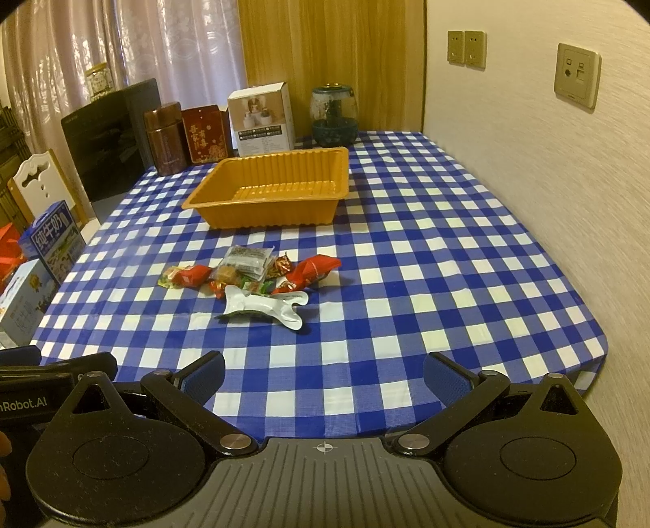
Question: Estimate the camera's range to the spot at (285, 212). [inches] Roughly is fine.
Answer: approximately 18 inches

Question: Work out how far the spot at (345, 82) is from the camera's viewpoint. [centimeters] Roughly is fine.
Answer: approximately 72 centimeters

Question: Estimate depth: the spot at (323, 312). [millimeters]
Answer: approximately 355 millimeters

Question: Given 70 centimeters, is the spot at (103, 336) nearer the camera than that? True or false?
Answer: true

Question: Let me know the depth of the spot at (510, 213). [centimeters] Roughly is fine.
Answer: approximately 48 centimeters

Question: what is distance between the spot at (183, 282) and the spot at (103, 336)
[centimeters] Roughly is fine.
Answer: approximately 15 centimeters

